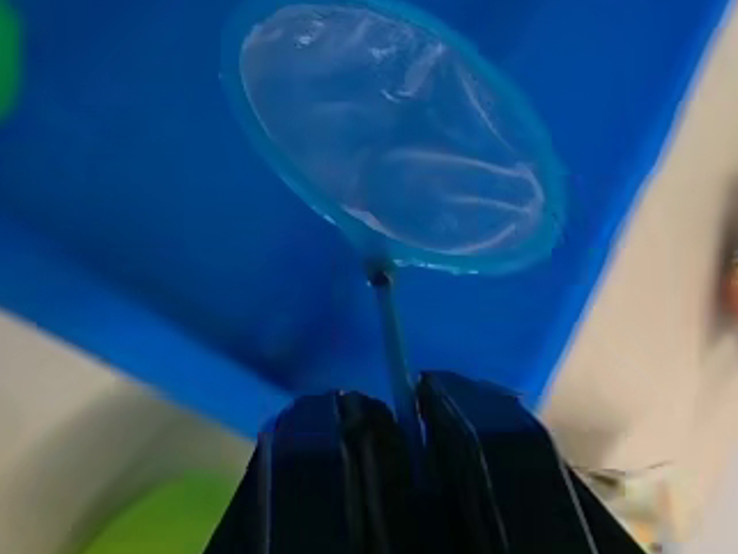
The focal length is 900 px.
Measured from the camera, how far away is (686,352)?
20.14 inches

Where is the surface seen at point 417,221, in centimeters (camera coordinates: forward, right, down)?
(18.9, 1.0, -1.1)

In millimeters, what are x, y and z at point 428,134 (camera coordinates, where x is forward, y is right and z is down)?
(195, 12, -30)

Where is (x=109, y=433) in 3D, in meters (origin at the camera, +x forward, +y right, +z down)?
(0.237, -0.070, 0.042)

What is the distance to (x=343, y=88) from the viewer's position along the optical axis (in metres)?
0.196

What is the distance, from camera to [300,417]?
3.14 inches

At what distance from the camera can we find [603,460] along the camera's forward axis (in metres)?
0.462

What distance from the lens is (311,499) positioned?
67 millimetres

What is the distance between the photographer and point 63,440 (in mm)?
228

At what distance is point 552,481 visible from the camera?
0.069 meters

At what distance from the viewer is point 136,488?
0.248 m

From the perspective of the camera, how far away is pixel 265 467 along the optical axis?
7.2cm
